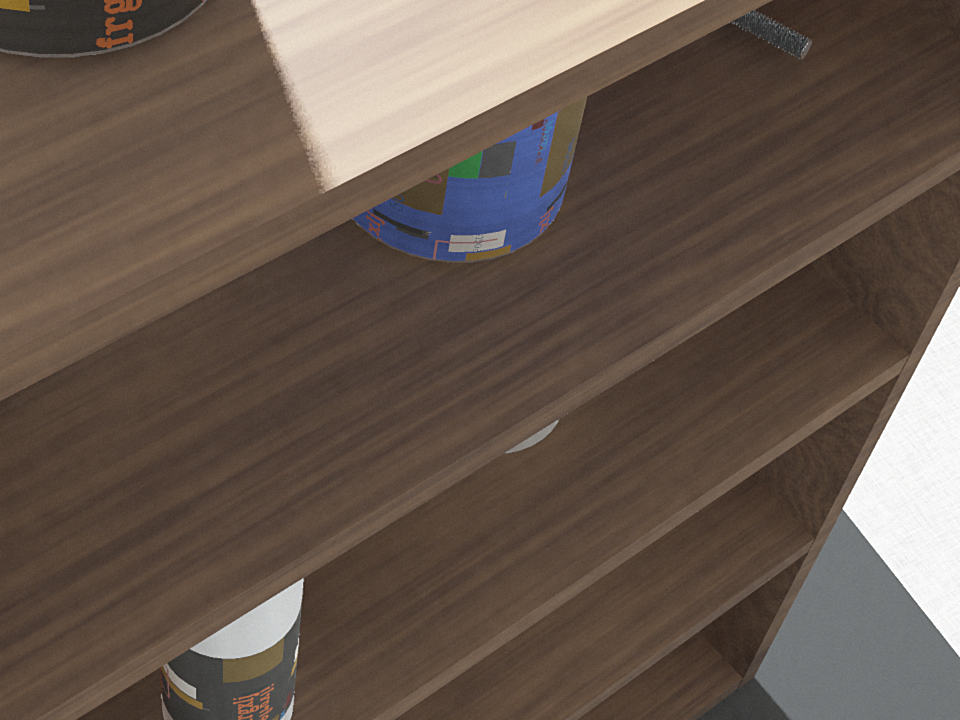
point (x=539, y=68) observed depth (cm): 39.0
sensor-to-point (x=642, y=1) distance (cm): 40.7
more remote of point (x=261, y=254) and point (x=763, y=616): point (x=763, y=616)
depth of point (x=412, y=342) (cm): 52.5
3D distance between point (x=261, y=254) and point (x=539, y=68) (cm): 7.6
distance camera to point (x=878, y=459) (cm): 195.0
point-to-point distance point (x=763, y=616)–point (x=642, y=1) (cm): 56.4
